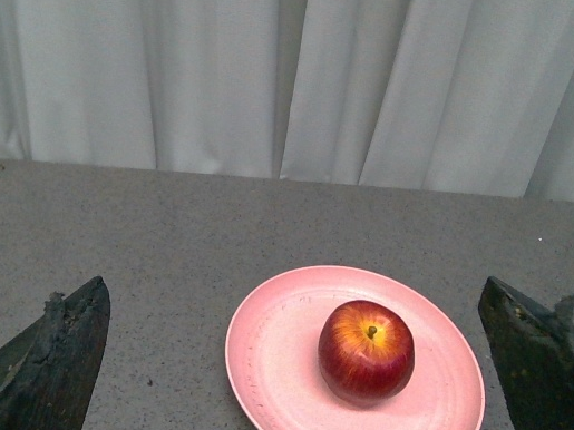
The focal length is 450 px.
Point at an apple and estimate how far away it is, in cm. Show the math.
Pixel: (367, 351)
Edges: (343, 399), (388, 309)
Size in pixels = sqrt((388 - 343)^2 + (399 - 309)^2) = 101 px
Real size ≈ 8.2 cm
Depth = focal length * real size / size in pixels = 450 * 8.2 / 101 = 36.5 cm
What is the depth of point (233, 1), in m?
0.571
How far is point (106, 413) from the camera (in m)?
0.365
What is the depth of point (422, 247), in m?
0.581
